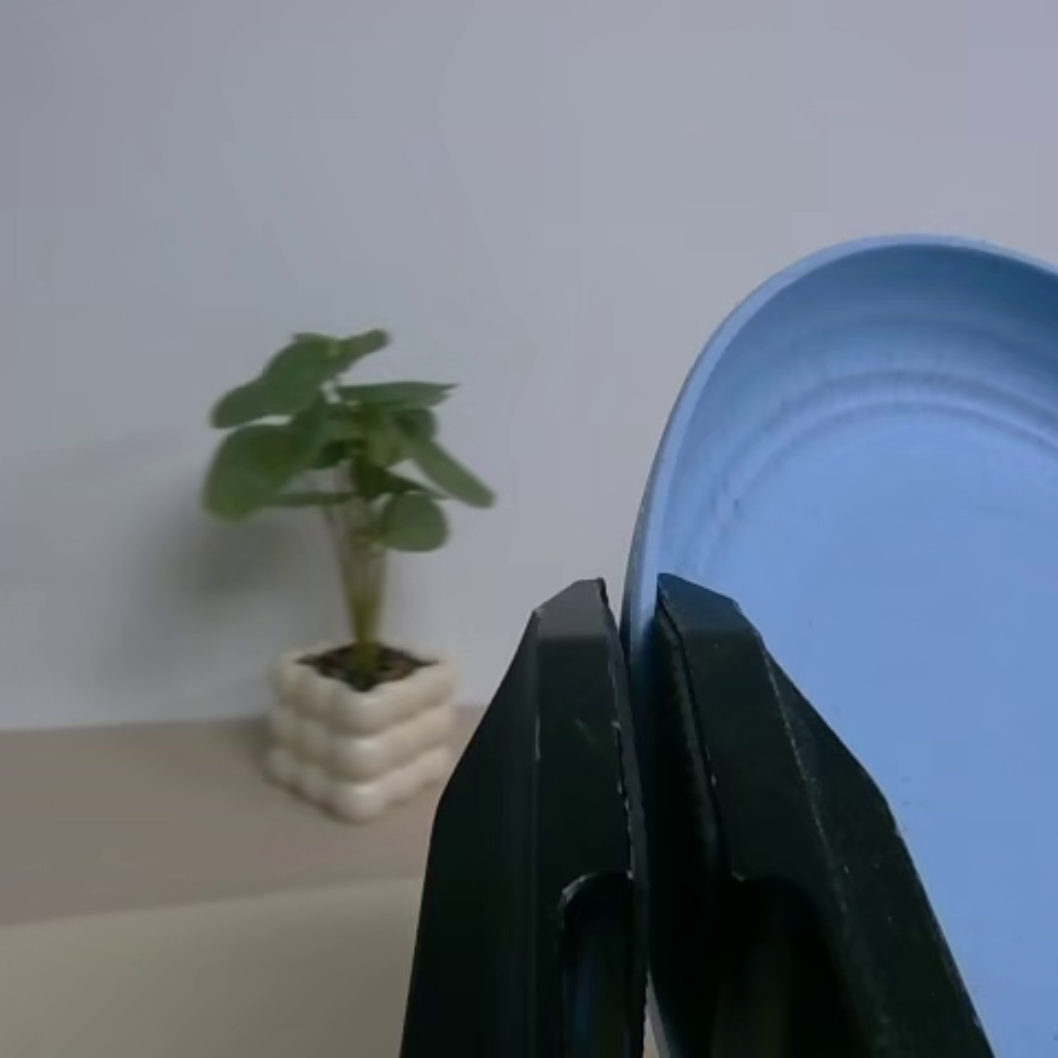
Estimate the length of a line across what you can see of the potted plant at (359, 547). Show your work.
Real size ≈ 27.2 cm
Endpoints: (309, 334), (417, 789)
Size in the image = √((417 − 309)² + (789 − 334)²) = 468 px
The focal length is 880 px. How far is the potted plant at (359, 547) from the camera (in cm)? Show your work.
Depth = focal length × real size / size in the image = 880 × 27.2 / 468 = 51.1 cm
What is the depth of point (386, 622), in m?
0.62
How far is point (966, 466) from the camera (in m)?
0.17
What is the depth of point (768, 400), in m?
0.14
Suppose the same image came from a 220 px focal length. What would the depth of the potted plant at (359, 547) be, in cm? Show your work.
Depth = focal length × real size / size in the image = 220 × 27.2 / 468 = 12.8 cm
